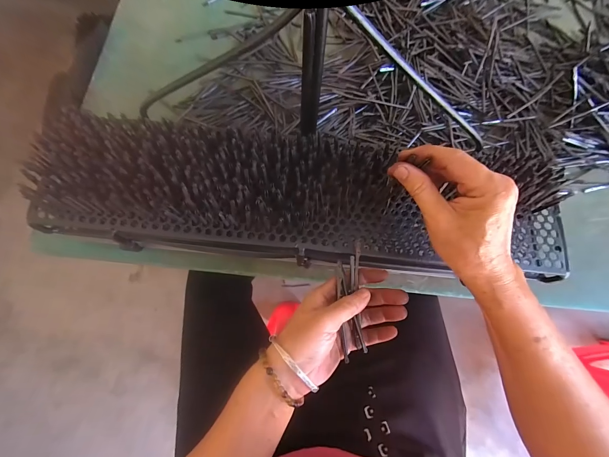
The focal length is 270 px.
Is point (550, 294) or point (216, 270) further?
point (550, 294)

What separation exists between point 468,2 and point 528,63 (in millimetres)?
161

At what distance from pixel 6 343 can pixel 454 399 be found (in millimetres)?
1342

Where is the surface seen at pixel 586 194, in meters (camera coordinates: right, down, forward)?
(0.441, -0.053, 0.425)

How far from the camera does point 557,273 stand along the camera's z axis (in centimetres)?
30.0

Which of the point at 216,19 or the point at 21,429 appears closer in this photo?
the point at 216,19

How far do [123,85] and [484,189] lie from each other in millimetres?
552

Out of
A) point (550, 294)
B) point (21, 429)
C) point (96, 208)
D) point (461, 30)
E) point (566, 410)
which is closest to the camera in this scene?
point (566, 410)

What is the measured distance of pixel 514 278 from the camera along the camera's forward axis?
0.219m

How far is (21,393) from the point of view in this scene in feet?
2.789

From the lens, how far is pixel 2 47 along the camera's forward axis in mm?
923

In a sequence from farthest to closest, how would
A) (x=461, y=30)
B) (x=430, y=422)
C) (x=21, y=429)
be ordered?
(x=21, y=429) > (x=461, y=30) > (x=430, y=422)

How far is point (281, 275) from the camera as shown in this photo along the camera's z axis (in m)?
0.377

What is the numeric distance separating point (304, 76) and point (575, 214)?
0.462m

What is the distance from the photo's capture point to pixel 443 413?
36.8 centimetres

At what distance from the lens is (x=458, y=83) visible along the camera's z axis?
17.64 inches

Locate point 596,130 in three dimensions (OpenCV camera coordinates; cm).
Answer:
(46.6, -15.6, 43.4)

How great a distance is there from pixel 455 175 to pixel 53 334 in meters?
1.153

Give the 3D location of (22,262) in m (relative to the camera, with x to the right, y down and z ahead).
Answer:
(-0.950, 0.115, 0.930)

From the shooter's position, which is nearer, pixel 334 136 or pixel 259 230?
pixel 259 230

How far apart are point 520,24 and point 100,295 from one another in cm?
131.5

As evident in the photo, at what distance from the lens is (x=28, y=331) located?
97.6 cm

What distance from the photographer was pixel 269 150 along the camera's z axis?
297 millimetres
